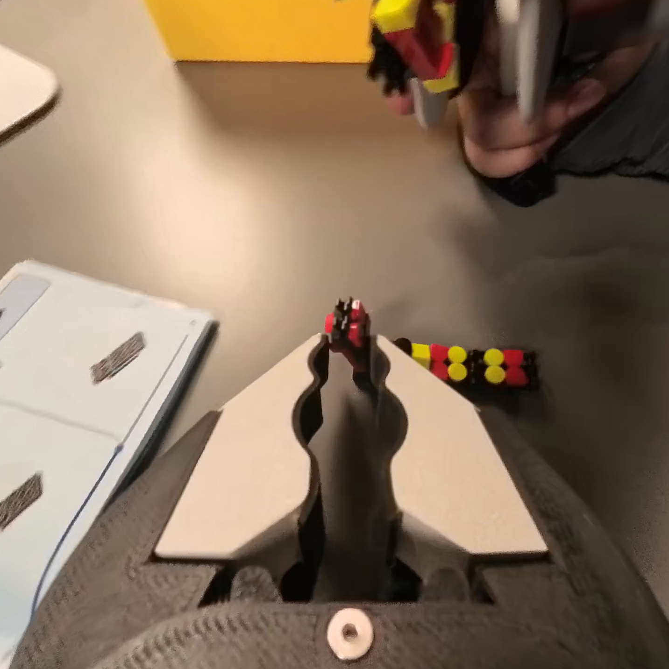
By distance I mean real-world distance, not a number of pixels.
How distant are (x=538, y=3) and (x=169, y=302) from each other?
6.77 inches

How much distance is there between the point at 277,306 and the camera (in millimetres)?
185

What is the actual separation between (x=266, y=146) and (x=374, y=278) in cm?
11.3

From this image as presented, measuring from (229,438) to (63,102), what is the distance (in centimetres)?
27.7

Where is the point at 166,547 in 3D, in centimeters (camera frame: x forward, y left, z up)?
(6.2, 2.9, -3.7)

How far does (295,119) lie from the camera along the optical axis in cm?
25.3

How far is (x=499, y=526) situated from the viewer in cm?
6.3

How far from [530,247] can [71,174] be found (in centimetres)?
25.5

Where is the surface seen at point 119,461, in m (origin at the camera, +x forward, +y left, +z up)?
(0.142, 0.080, -0.049)

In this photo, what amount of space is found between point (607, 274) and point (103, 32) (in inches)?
14.32

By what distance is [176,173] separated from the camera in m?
0.230

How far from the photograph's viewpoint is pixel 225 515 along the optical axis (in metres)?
0.067

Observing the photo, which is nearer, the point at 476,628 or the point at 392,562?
the point at 476,628

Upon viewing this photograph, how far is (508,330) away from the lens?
0.580ft

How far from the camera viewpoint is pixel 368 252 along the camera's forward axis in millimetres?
201

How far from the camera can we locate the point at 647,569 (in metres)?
0.124

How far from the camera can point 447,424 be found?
8.8 cm

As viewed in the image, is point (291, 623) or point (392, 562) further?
point (392, 562)

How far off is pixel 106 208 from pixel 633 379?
276mm

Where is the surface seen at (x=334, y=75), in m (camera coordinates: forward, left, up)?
(0.275, -0.002, 0.170)
